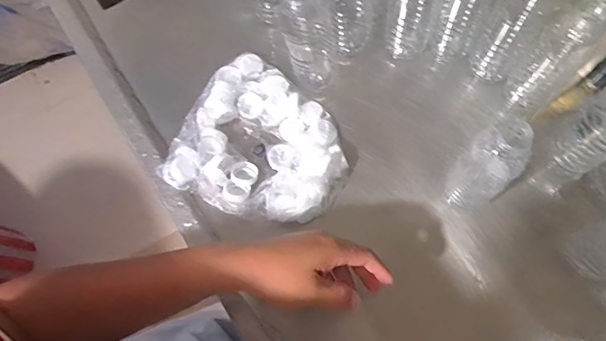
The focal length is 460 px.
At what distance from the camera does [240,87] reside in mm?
586

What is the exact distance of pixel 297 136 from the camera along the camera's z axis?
22.18 inches

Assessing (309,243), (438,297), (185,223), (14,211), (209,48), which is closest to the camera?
(309,243)

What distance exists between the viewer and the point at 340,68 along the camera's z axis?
609 mm

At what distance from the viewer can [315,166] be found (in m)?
0.526

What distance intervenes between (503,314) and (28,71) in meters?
1.731

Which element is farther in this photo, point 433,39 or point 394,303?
point 433,39

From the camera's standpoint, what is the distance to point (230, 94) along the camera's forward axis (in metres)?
0.582

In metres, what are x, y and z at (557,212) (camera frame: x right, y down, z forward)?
(0.303, 0.050, 0.517)

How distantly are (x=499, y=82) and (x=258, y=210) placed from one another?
0.340 meters

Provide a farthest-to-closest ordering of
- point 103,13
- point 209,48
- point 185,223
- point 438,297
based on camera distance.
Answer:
1. point 209,48
2. point 103,13
3. point 185,223
4. point 438,297

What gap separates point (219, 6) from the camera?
2.732 ft

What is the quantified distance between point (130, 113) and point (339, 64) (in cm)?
27.1

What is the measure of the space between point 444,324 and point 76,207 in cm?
155.8

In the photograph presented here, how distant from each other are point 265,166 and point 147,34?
0.353 metres

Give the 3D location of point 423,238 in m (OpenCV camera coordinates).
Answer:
(0.143, 0.081, 0.527)

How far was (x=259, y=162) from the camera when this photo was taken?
1.883 feet

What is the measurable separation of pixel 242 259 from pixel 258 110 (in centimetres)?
26.1

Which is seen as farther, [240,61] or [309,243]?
[240,61]

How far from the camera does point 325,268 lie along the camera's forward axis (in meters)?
0.374

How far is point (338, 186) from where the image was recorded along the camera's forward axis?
0.548 m

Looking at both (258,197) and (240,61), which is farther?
(240,61)

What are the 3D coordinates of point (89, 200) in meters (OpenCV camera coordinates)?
(-0.767, 0.113, 1.709)
